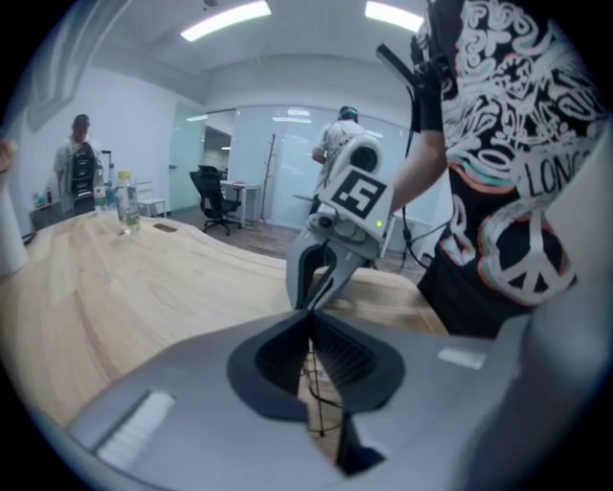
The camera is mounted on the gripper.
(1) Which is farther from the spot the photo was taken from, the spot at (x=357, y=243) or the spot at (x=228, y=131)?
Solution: the spot at (x=228, y=131)
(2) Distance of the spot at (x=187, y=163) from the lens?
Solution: 2.65 metres
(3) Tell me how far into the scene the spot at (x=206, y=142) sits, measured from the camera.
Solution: 2.98 metres
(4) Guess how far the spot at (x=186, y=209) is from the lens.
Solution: 2.95 metres
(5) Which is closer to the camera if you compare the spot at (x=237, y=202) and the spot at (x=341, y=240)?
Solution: the spot at (x=341, y=240)
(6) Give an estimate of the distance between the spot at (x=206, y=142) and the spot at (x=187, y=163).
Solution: 0.87 metres
